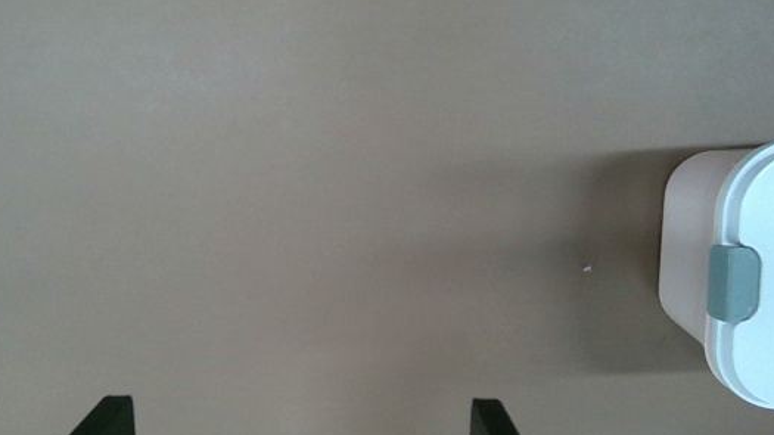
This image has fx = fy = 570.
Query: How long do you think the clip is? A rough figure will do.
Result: 68 mm
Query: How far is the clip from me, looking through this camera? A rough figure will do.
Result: 481 mm
